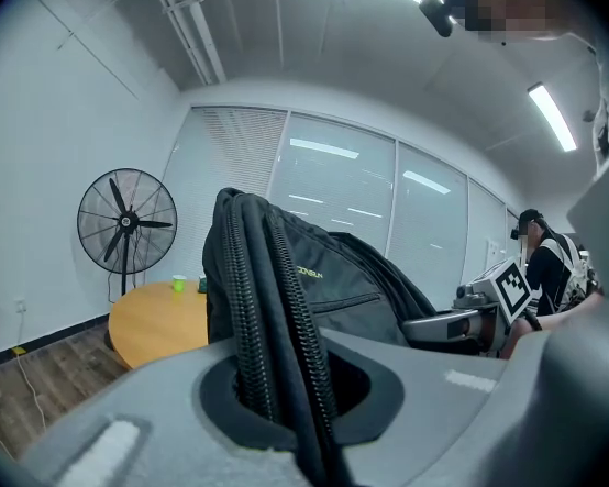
Tell me if the spot at column 174, row 242 is nearer to the camera than 2 m. Format: JSON
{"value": true}
Tell me if the spot at column 316, row 128 is nearer to the camera than 0.7 m. Format: JSON
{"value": false}
Tell me if the spot at column 179, row 263 is nearer to the camera than 2 m. Format: JSON
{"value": true}
Tell me if the spot at column 251, row 128 is nearer to the camera than 2 m. Format: JSON
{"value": true}
Tell me if the spot at column 412, row 211 is nearer to the camera than 2 m. Format: JSON
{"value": true}
Tell me if the spot at column 158, row 265 is nearer to the camera than 0.55 m. Format: JSON
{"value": false}
Please tell me the depth of the spot at column 205, row 198 as seen from the camera. Measure in metres. A rough figure will do. Format: JSON
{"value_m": 1.3}
